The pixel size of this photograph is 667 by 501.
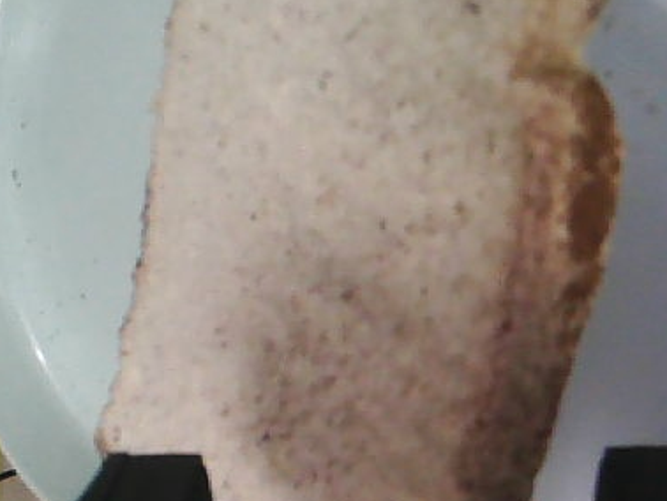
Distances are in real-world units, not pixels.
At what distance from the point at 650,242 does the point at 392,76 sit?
5.1 cm

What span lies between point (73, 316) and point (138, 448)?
73mm

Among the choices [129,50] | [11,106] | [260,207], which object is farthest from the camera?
[11,106]

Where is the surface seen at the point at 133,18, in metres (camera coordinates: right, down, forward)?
(-0.049, -0.057, 0.221)

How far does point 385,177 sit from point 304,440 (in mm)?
46

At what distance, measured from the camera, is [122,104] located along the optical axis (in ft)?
0.740

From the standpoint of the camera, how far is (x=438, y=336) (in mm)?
122

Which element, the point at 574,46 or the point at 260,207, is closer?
the point at 574,46

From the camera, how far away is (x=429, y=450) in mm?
123

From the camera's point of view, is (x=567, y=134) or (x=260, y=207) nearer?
(x=567, y=134)

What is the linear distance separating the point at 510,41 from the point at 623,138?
0.040 meters

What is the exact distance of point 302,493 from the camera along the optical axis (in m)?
0.141

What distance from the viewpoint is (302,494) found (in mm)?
141

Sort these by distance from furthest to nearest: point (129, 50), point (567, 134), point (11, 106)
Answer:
point (11, 106)
point (129, 50)
point (567, 134)

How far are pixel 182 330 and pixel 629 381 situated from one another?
85 mm

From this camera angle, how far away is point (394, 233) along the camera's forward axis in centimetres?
12.9

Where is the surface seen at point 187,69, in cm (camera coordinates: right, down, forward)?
(-2.8, -3.5, 17.4)

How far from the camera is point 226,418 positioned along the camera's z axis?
16.0cm

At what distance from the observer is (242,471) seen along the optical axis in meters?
0.154

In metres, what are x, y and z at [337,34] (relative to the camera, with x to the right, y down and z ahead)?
(0.001, -0.034, 0.138)

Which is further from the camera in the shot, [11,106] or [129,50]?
[11,106]

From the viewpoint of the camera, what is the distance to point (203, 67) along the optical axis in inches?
6.65
